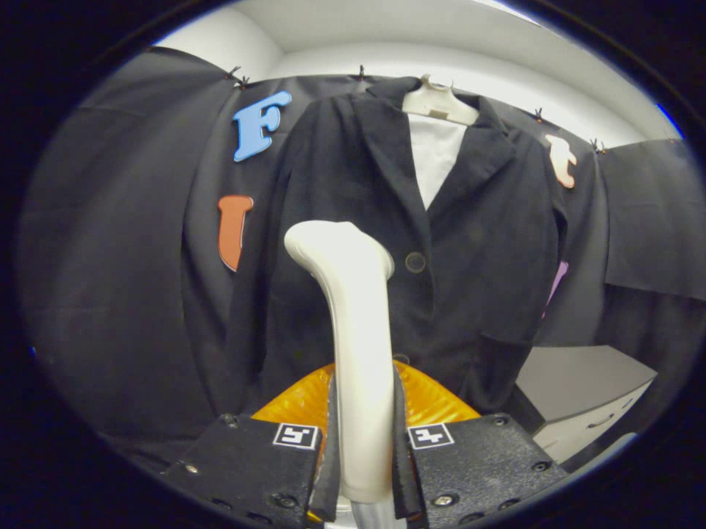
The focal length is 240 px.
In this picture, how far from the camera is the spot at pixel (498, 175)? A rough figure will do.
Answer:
8 in
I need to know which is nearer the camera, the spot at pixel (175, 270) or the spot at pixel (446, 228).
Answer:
the spot at pixel (446, 228)
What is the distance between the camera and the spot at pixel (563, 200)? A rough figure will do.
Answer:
9 in
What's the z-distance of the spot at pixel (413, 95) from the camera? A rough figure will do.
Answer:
9 in
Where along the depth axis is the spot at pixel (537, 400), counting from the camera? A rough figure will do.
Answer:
8 in
